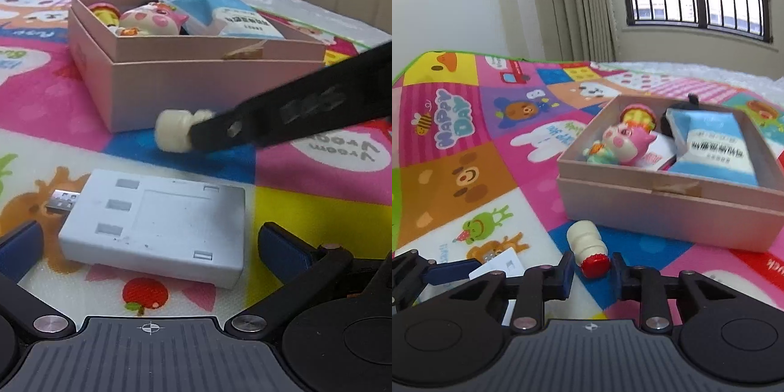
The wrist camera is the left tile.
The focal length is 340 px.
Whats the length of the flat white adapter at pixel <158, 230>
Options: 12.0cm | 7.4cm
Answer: 7.4cm
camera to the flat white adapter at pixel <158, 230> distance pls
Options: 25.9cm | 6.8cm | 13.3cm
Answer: 13.3cm
